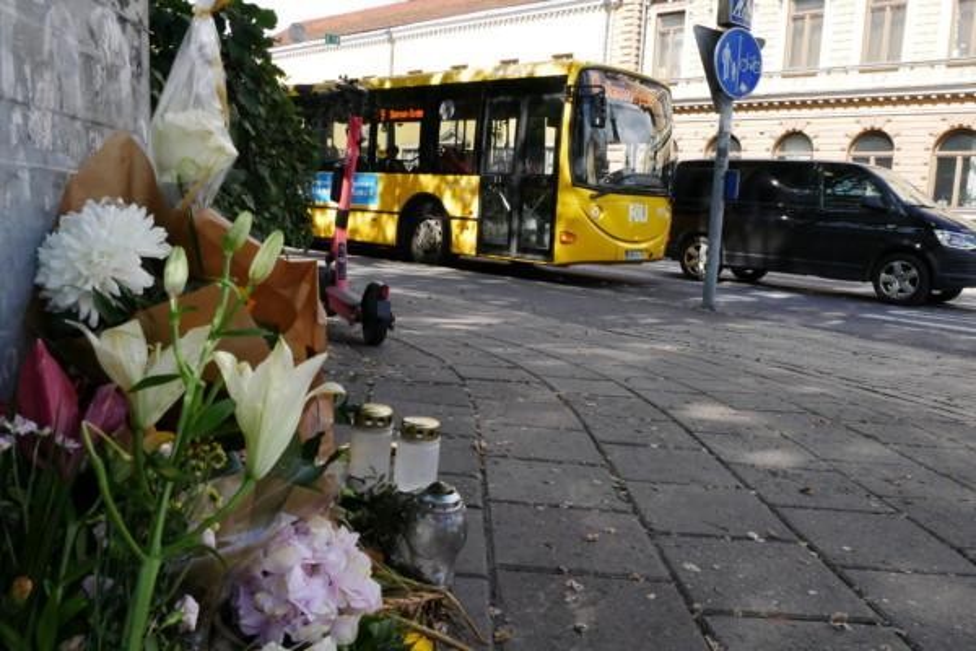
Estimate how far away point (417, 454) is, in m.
2.111
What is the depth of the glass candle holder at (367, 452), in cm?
213.3
